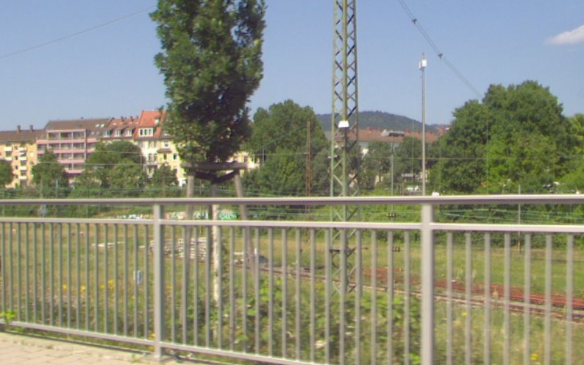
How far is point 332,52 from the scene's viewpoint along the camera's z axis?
22.2m

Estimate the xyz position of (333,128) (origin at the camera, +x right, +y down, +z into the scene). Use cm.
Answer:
(127, -158, 2219)

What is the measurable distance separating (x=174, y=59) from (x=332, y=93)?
14.6 m

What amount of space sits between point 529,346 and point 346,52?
803 inches

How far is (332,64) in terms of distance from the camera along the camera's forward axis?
22114 millimetres

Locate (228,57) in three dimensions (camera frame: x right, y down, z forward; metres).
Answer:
(-0.67, -1.28, 7.75)

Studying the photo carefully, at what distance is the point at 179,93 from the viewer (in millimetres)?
7865

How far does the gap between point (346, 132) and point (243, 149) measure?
43.9 feet

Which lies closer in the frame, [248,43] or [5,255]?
[5,255]

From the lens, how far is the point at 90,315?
287 inches

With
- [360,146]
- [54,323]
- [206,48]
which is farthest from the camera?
[360,146]

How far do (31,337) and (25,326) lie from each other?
0.15 metres

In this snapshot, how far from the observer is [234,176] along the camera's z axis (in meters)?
8.09

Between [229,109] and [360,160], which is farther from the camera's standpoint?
[360,160]

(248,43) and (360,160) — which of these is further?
(360,160)

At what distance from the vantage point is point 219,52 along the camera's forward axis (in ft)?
25.5

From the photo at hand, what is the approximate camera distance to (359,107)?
73.5 feet

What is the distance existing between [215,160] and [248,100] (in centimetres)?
73

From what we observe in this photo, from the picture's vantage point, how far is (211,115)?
794 cm

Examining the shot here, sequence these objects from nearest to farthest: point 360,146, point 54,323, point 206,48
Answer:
point 54,323 → point 206,48 → point 360,146

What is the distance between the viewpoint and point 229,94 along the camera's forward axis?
786 cm

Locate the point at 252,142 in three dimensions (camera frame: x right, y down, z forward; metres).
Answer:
(-0.45, -0.44, 8.31)

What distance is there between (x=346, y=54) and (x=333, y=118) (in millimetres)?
1904
